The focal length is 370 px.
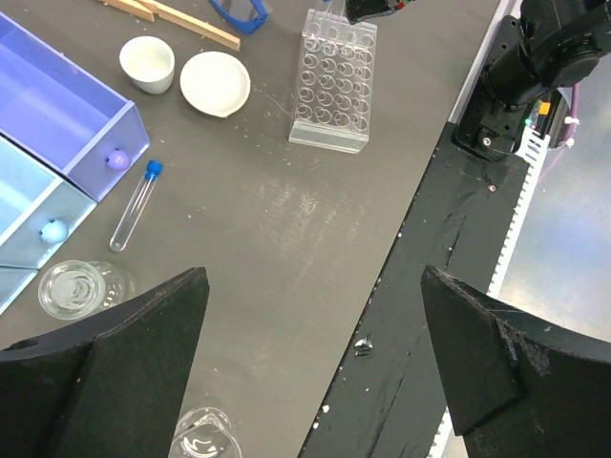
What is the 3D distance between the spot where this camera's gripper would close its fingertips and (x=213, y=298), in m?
0.219

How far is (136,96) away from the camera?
36.1 centimetres

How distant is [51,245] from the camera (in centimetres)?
31.1

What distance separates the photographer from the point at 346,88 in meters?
0.384

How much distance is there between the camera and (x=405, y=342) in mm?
372

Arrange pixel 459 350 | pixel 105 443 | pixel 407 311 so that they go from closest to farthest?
1. pixel 105 443
2. pixel 459 350
3. pixel 407 311

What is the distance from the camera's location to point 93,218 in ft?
1.092

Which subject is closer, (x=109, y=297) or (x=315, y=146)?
(x=109, y=297)

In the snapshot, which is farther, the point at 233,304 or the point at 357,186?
the point at 357,186

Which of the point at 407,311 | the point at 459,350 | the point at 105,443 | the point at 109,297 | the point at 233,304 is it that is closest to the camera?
the point at 105,443

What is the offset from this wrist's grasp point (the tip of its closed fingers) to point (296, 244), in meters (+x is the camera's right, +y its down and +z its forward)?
(-0.015, -0.004, 0.219)

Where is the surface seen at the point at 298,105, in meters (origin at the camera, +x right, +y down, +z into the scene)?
(-0.012, -0.123, 0.369)

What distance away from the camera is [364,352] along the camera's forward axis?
0.362 m

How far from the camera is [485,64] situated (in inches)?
17.61

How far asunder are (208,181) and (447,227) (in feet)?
0.837

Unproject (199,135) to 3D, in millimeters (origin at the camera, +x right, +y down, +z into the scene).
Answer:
(-110, -93, 367)

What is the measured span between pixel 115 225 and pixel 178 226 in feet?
0.177

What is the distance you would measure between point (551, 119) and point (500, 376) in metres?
0.492

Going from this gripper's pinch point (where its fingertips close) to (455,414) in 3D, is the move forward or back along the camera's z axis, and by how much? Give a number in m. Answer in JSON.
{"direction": "back", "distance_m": 0.037}

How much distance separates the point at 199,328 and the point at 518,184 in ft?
1.378

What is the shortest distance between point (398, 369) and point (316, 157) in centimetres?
22.8

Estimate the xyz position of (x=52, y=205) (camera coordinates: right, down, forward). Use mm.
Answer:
(-191, -18, 274)

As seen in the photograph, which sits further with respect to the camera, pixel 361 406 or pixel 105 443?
pixel 361 406

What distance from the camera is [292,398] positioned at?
34.2 cm

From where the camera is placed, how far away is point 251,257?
35.7cm

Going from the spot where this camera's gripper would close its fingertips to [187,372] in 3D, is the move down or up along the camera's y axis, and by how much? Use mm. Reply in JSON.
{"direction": "down", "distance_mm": 30}

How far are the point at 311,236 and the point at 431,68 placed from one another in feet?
0.831
